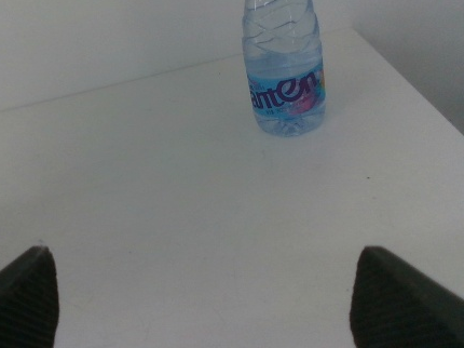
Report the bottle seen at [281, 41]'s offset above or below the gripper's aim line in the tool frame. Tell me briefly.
About 2.3 cm up.
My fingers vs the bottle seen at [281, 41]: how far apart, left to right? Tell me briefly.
Probably 7.5 cm right.
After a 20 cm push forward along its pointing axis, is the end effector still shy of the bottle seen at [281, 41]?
Yes
